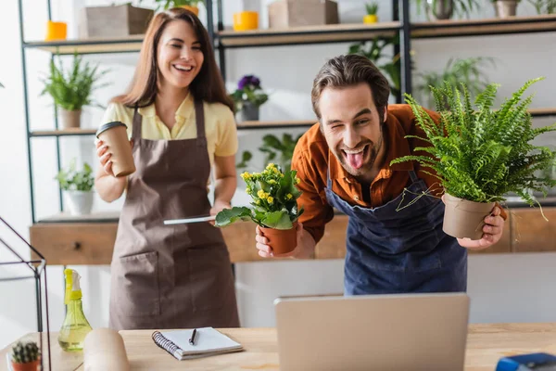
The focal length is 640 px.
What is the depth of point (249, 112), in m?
3.39
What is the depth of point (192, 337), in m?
1.53
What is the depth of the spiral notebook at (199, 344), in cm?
152.9
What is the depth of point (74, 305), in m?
1.52
